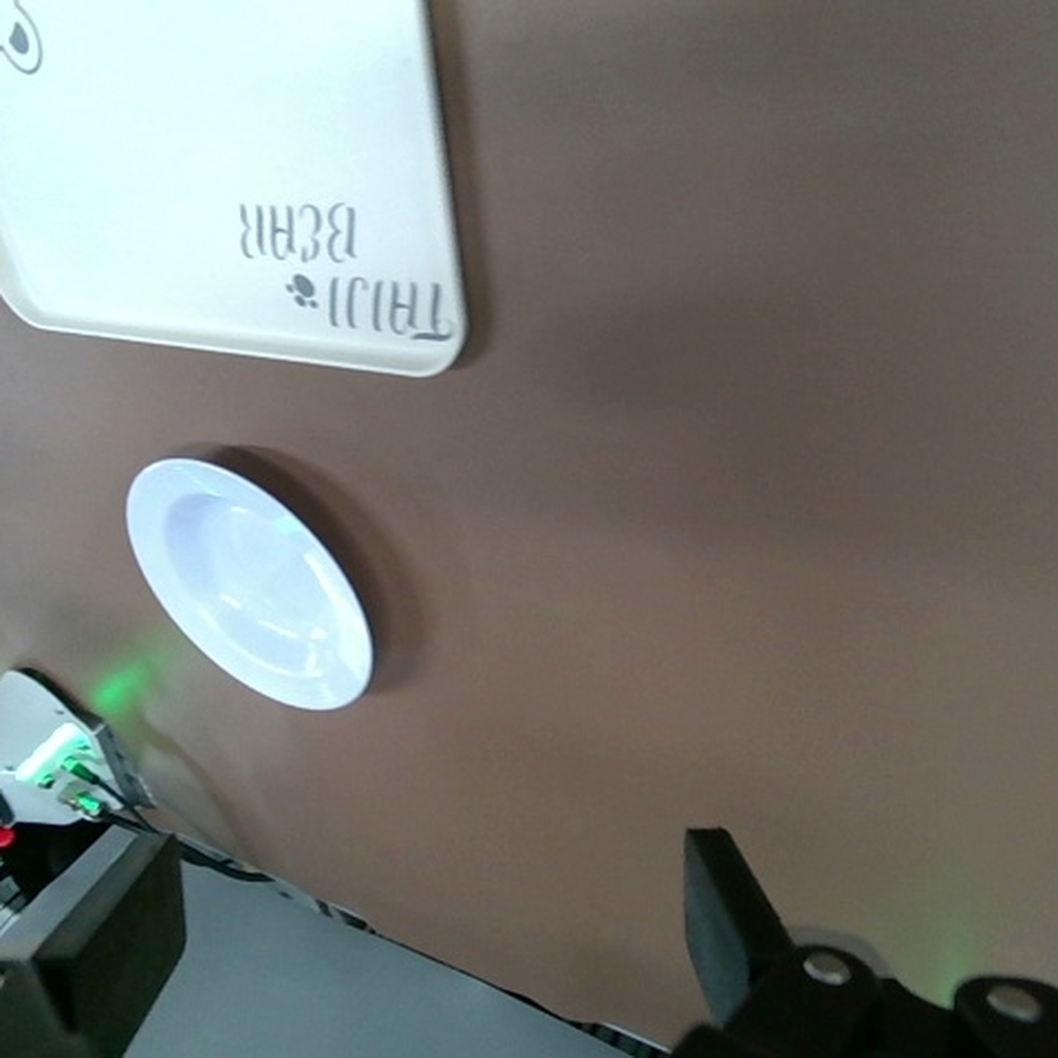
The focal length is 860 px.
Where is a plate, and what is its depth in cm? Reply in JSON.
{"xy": [250, 583], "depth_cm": 65.1}
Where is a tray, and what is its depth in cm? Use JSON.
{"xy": [203, 179], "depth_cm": 45.8}
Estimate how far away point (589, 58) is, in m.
0.33
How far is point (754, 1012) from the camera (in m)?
0.10
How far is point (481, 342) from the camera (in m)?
0.43
